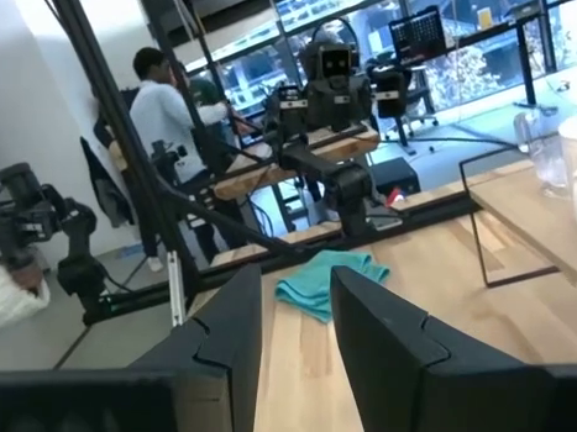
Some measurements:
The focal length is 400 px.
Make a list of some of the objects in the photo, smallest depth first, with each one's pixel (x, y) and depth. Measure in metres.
clear plastic cup: [546, 156], 0.406 m
teal cloth: [308, 289], 0.680 m
black computer monitor: [418, 38], 3.987 m
yellow cup: [484, 16], 4.014 m
black jacket: [110, 199], 4.245 m

